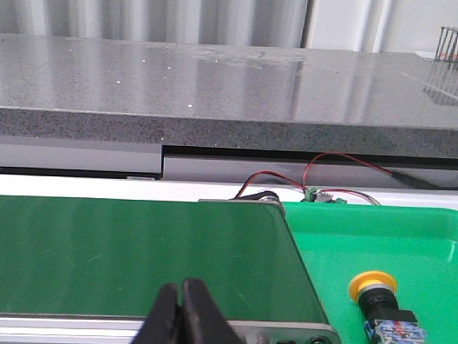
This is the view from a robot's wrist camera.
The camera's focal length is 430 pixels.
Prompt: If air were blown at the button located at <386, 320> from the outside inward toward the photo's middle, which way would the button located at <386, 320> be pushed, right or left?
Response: left

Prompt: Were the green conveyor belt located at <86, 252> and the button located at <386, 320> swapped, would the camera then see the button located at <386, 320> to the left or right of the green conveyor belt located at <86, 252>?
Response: left

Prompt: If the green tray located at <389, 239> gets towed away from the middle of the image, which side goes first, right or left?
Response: right

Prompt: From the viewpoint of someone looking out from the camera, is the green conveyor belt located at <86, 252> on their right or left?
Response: left

